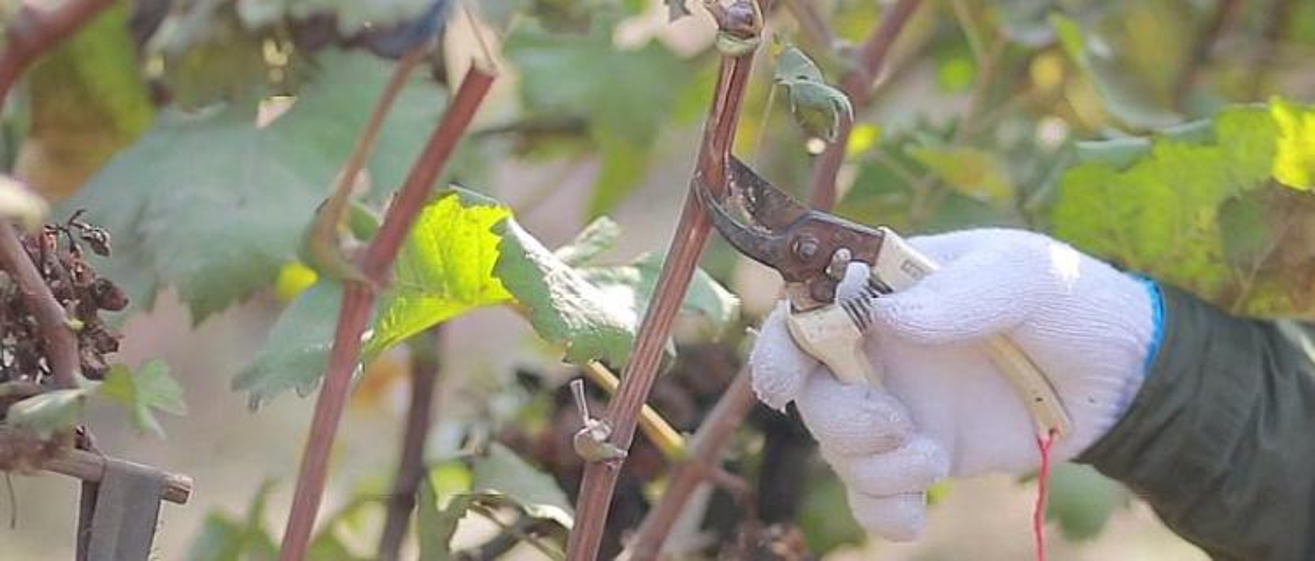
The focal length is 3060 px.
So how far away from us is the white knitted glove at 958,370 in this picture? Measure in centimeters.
153.0 cm
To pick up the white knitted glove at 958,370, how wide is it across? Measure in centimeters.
12.3 cm
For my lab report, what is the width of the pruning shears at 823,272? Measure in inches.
2.7 in
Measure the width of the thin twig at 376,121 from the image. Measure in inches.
0.3 in
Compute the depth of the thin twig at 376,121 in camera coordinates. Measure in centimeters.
149.9 cm
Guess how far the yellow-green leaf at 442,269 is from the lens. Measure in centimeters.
151.1 cm
